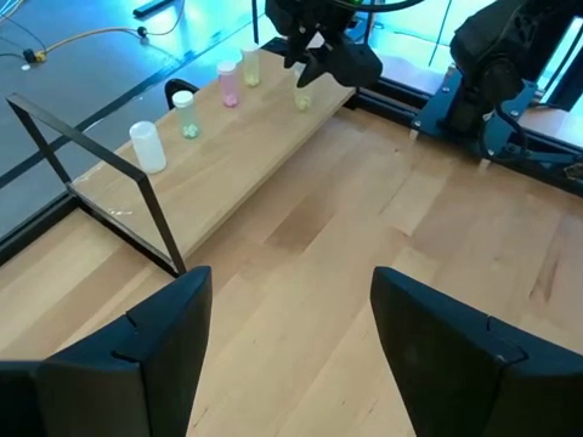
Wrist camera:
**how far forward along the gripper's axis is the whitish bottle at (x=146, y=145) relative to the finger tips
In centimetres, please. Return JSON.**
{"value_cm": 38}

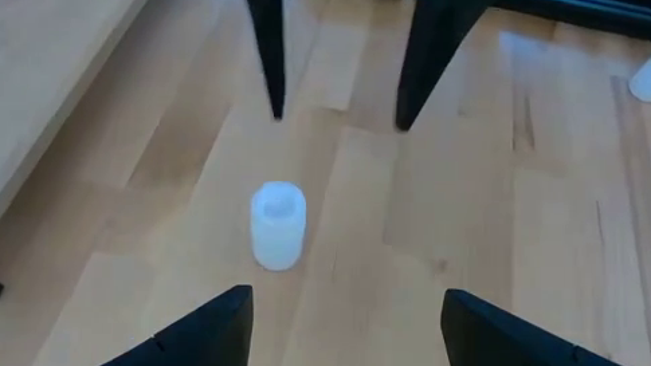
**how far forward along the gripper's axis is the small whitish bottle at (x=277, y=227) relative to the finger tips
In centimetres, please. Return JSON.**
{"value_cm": 13}

